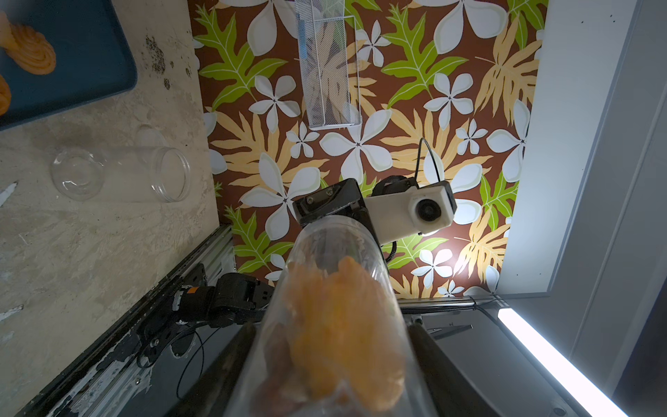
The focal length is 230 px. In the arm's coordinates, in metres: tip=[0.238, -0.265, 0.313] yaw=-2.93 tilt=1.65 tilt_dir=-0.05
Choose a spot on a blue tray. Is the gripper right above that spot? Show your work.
Blue tray: pixel (93, 73)
Going straight down, the gripper lands: left of the image
Gap right in the image ≈ -0.322 m, ignoring height (the point only appears right of the landing spot because of the viewpoint)
Gap up in the image ≈ -0.022 m
Image right, in the arm's axes = (cos(yaw), sin(yaw)) = (cos(-2.93), sin(-2.93)) = (-0.978, -0.210)
Image up, in the arm's axes = (-sin(yaw), cos(yaw)) = (0.210, -0.978)
Move = gap right × image right + gap up × image up = -0.322 × (-0.978, -0.210) + (-0.022) × (0.210, -0.978) = (0.310, 0.089) m
New position = tip + move = (0.238, -0.265) + (0.310, 0.089) = (0.548, -0.176) m
Distance to move = √(0.310² + 0.089²) = 0.323 m
Lined up (within 0.02 m)? 0.323 ≥ 0.02, so no
